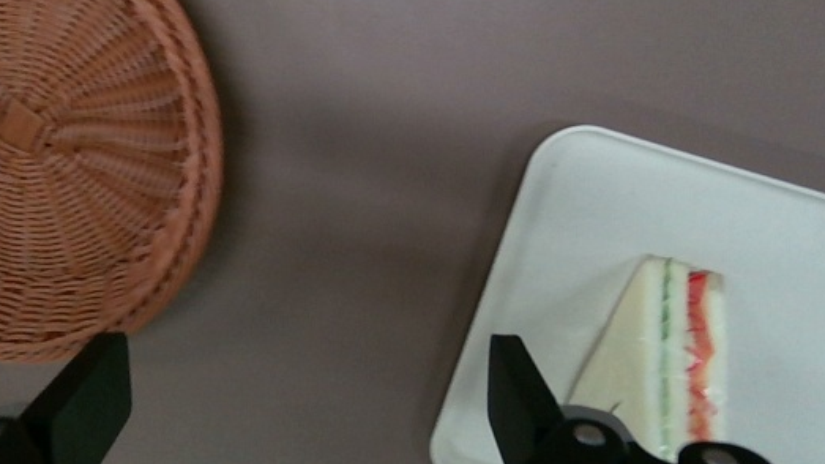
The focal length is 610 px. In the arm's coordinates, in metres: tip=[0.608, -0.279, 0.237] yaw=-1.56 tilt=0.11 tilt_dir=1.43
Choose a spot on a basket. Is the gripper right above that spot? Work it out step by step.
Basket: pixel (18, 120)
Spot straight below the gripper: (379, 172)
Error right in the picture ≈ -0.238 m
Error up in the picture ≈ 0.034 m
Picture right, in the arm's axes = (cos(yaw), sin(yaw)) = (cos(-1.56), sin(-1.56)) = (0.011, -1.000)
Picture up, in the arm's axes = (-sin(yaw), cos(yaw)) = (1.000, 0.011)
Move = error right × picture right + error up × picture up = -0.238 × (0.011, -1.000) + 0.034 × (1.000, 0.011) = (0.031, 0.238) m
Target = tip + move = (0.608, -0.279) + (0.031, 0.238) = (0.639, -0.041) m
Distance to move = √(0.031² + 0.238²) = 0.240 m
Lined up (within 0.02 m)? 0.240 ≥ 0.02, so no
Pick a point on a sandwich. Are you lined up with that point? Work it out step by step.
Sandwich: pixel (663, 351)
Spot straight below the gripper: (379, 172)
Error right in the picture ≈ 0.165 m
Error up in the picture ≈ -0.092 m
Picture right, in the arm's axes = (cos(yaw), sin(yaw)) = (cos(-1.56), sin(-1.56)) = (0.011, -1.000)
Picture up, in the arm's axes = (-sin(yaw), cos(yaw)) = (1.000, 0.011)
Move = error right × picture right + error up × picture up = 0.165 × (0.011, -1.000) + (-0.092) × (1.000, 0.011) = (-0.090, -0.166) m
Target = tip + move = (0.608, -0.279) + (-0.090, -0.166) = (0.518, -0.445) m
Distance to move = √((-0.090)² + (-0.166)²) = 0.189 m
Lined up (within 0.02 m)? 0.189 ≥ 0.02, so no
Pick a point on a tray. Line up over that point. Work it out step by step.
Tray: pixel (797, 217)
Spot straight below the gripper: (379, 172)
Error right in the picture ≈ 0.256 m
Error up in the picture ≈ -0.024 m
Picture right, in the arm's axes = (cos(yaw), sin(yaw)) = (cos(-1.56), sin(-1.56)) = (0.011, -1.000)
Picture up, in the arm's axes = (-sin(yaw), cos(yaw)) = (1.000, 0.011)
Move = error right × picture right + error up × picture up = 0.256 × (0.011, -1.000) + (-0.024) × (1.000, 0.011) = (-0.021, -0.256) m
Target = tip + move = (0.608, -0.279) + (-0.021, -0.256) = (0.587, -0.535) m
Distance to move = √((-0.021)² + (-0.256)²) = 0.257 m
Lined up before moving (within 0.02 m)? 0.257 ≥ 0.02, so no
